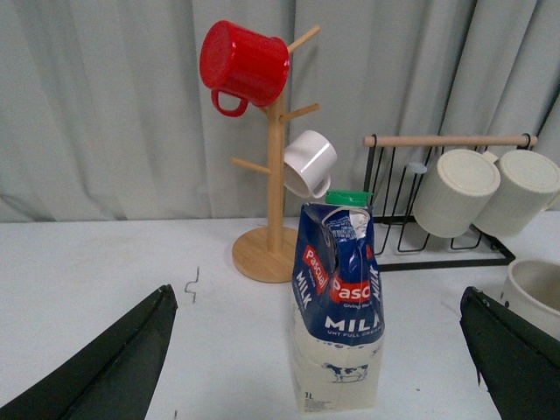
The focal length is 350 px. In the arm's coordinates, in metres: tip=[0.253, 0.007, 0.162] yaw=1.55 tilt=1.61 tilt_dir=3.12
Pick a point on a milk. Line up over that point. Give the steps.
Milk: pixel (337, 306)
Where the gripper would land: below the picture
Offset right in the picture ≈ 0.033 m
Offset up in the picture ≈ 0.101 m
Picture right, in the arm's axes = (cos(yaw), sin(yaw)) = (cos(1.55), sin(1.55)) = (0.021, 1.000)
Picture up, in the arm's axes = (-sin(yaw), cos(yaw)) = (-1.000, 0.021)
Move = offset right × picture right + offset up × picture up = 0.033 × (0.021, 1.000) + 0.101 × (-1.000, 0.021) = (-0.100, 0.035) m
Target = tip + move = (0.253, 0.007) + (-0.100, 0.035) = (0.153, 0.042) m
Distance to move = √((-0.100)² + 0.035²) = 0.106 m
Lined up to begin with (within 0.02 m)? 0.106 ≥ 0.02, so no
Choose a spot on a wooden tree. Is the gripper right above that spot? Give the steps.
Wooden tree: pixel (276, 175)
Where the gripper would land: below the picture
Offset right in the picture ≈ -0.010 m
Offset up in the picture ≈ 0.334 m
Picture right, in the arm's axes = (cos(yaw), sin(yaw)) = (cos(1.55), sin(1.55)) = (0.021, 1.000)
Picture up, in the arm's axes = (-sin(yaw), cos(yaw)) = (-1.000, 0.021)
Move = offset right × picture right + offset up × picture up = -0.010 × (0.021, 1.000) + 0.334 × (-1.000, 0.021) = (-0.334, -0.003) m
Target = tip + move = (0.253, 0.007) + (-0.334, -0.003) = (-0.081, 0.004) m
Distance to move = √((-0.334)² + (-0.003)²) = 0.334 m
Lined up (within 0.02 m)? 0.334 ≥ 0.02, so no
